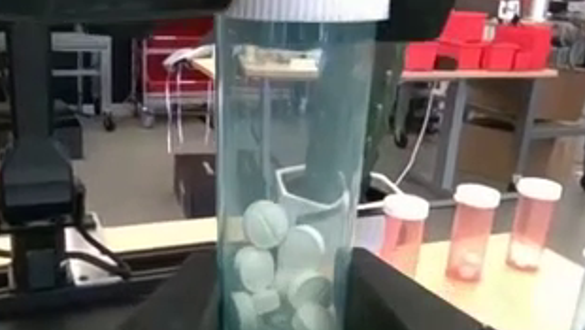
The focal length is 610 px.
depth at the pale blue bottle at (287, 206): 0.089 m.
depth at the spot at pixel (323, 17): 0.080 m.
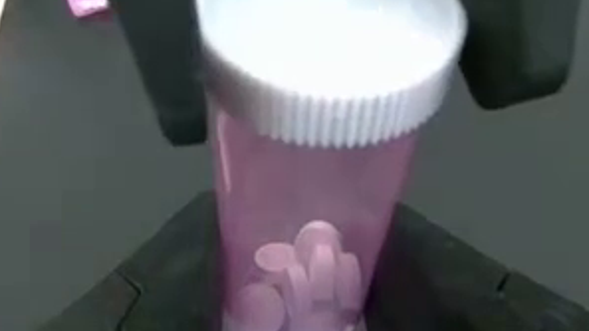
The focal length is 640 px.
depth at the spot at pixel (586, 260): 0.292 m.
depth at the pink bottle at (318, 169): 0.067 m.
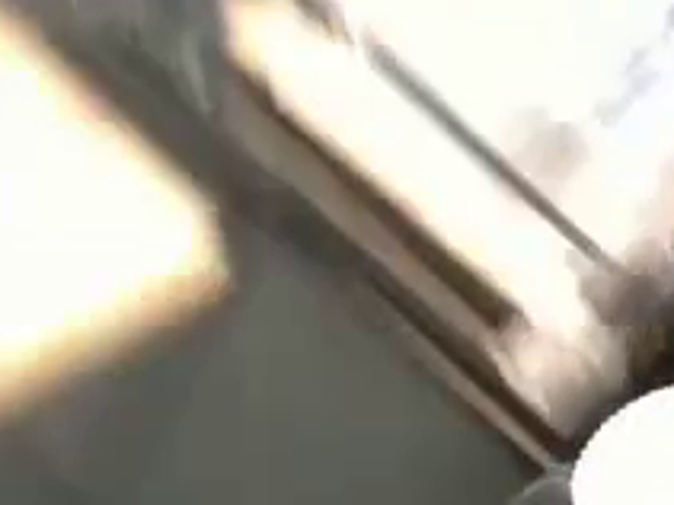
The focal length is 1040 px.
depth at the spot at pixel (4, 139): 0.366 m.
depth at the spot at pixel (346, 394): 0.559 m.
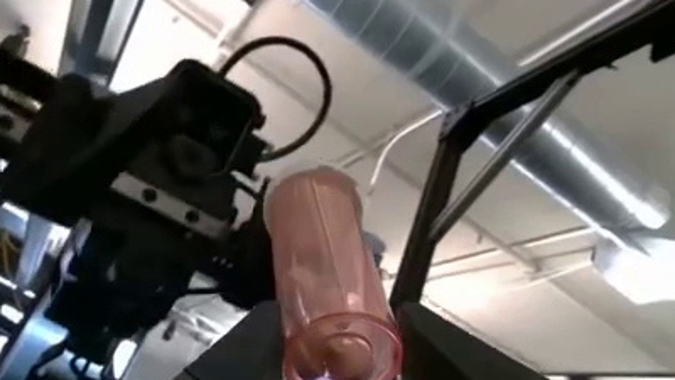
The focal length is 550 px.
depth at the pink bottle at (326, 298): 0.099 m.
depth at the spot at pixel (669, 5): 0.666 m.
